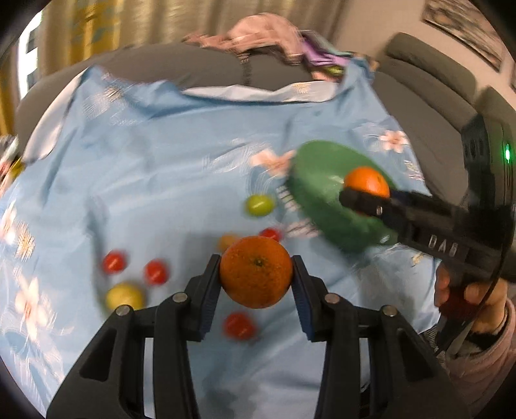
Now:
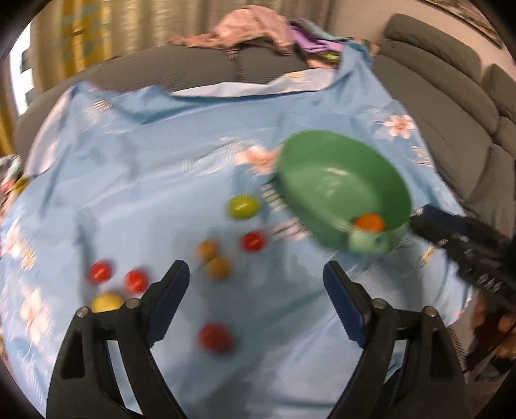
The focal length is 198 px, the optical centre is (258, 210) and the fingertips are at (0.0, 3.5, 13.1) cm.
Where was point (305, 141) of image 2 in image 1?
[316, 149]
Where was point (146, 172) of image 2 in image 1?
[163, 165]
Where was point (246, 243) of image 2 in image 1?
[263, 239]
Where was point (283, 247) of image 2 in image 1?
[297, 243]
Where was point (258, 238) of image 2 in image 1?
[274, 235]
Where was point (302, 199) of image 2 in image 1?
[318, 201]
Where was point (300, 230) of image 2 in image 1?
[312, 229]
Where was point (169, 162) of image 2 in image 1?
[186, 157]
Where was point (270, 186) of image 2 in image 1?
[284, 188]
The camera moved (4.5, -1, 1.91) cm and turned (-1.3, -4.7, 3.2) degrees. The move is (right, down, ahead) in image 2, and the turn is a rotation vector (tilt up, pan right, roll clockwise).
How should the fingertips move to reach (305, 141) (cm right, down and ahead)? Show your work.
In image 1: (316, 149)
Lens distortion: small
Corrected for the turn = (316, 149) rotated by (1.3, 4.7, -3.2) degrees = (331, 139)
Shift in x = 331 - 305 = 26 px
Pixels from centre = 331 - 258 = 73 px
Depth = (focal length · move right - pixels from centre · move ahead) / shift = (198 · 4.5 - 73 · 1.91) / 26 = (891 - 139.43) / 26 = 751.57 / 26 = 28.9 cm
Right of the camera ≈ 7.3 cm
Down from the camera ≈ -10.8 cm
From the fingertips = (right, down, depth) - fingertips = (7.3, -10.8, 28.9) - (0.0, 3.5, 13.1) = (7.3, -14.3, 15.8) cm
Would the fingertips close on that exact spot? no
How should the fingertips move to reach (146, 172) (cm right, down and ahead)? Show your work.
In image 1: (163, 165)
Lens distortion: too large to triangulate
Depth by eye ≈ 27.0 cm
Right of the camera ≈ -17.4 cm
Down from the camera ≈ -5.9 cm
From the fingertips = (right, down, depth) - fingertips = (-17.4, -5.9, 27.0) - (0.0, 3.5, 13.1) = (-17.4, -9.4, 13.9) cm
Would the fingertips close on that exact spot? no
